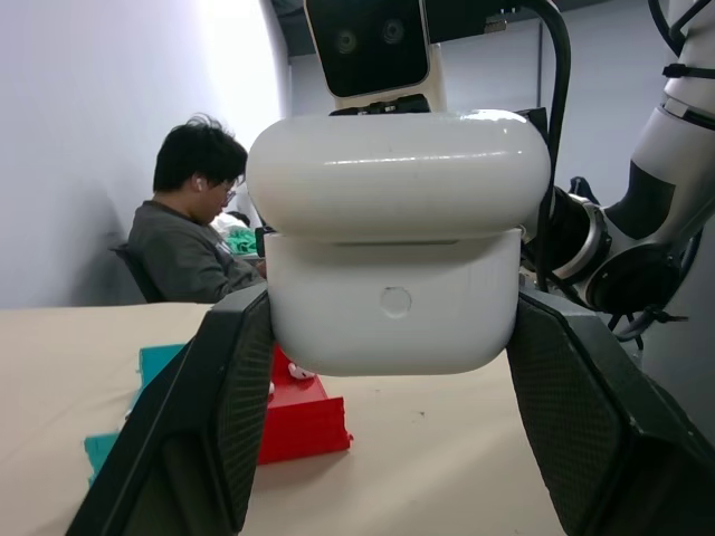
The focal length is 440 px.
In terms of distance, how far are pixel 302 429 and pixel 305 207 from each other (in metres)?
0.223

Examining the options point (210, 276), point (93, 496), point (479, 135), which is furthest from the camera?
point (210, 276)

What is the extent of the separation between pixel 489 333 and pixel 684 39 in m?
0.307

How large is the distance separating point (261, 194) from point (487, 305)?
0.047 metres

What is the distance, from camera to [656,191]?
0.296 m

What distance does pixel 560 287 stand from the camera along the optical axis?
325 mm

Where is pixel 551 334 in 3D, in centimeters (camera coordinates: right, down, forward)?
(3.4, 1.1, 7.7)

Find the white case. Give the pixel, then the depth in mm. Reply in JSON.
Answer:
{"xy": [398, 236], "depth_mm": 79}

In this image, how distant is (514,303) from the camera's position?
0.088 m

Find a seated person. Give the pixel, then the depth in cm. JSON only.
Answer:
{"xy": [184, 223], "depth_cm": 94.5}

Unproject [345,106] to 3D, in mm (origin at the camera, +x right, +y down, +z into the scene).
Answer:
(-5, -67, 182)

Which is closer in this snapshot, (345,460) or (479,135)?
(479,135)

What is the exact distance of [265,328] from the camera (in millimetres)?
89

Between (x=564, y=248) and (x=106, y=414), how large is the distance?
0.354 m

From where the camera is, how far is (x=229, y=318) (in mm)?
79

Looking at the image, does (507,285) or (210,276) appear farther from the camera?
(210,276)

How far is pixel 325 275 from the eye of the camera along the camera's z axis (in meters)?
0.086

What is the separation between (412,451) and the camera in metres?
0.275

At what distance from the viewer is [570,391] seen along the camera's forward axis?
2.67 inches
